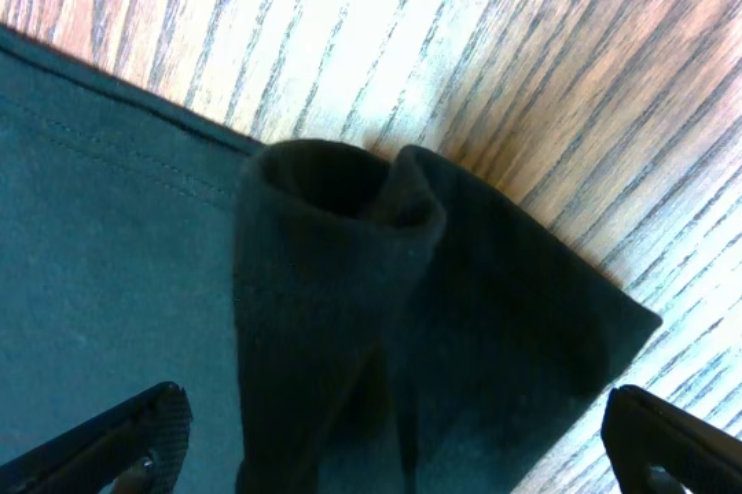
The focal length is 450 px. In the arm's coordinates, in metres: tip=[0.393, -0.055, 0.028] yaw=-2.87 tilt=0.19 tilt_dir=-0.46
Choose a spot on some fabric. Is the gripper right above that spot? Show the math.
Fabric: at (429, 342)
Going straight down, the gripper lands at: (412, 336)
Error right in the picture ≈ 0.005 m
Error up in the picture ≈ -0.001 m
Picture right, in the arm's axes = (cos(yaw), sin(yaw)) = (cos(-2.87), sin(-2.87)) = (-0.963, -0.268)
Picture up, in the arm's axes = (-sin(yaw), cos(yaw)) = (0.268, -0.963)
Move = error right * picture right + error up * picture up = 0.005 * (-0.963, -0.268) + (-0.001) * (0.268, -0.963) = (-0.005, 0.000) m
Goal = tip + move = (0.393, -0.055) + (-0.005, 0.000) = (0.388, -0.055) m
Distance to move = sqrt((-0.005)^2 + 0.000^2) = 0.005 m
Lined up (within 0.02 m)? 0.005 < 0.02, so yes
